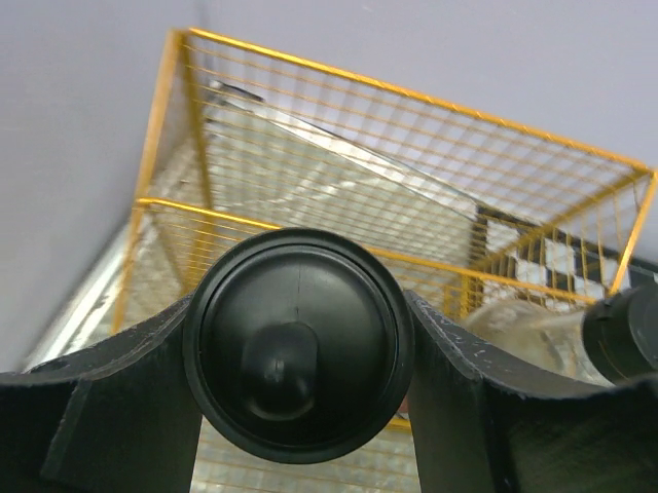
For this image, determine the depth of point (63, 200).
Close to 31.2 cm.
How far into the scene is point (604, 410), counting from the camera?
Looks like 4.2 cm.
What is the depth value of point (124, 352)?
I'd say 8.5 cm.
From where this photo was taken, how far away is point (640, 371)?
It's about 11.9 cm away.
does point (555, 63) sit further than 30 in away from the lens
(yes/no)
no
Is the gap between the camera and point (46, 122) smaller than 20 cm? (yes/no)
no
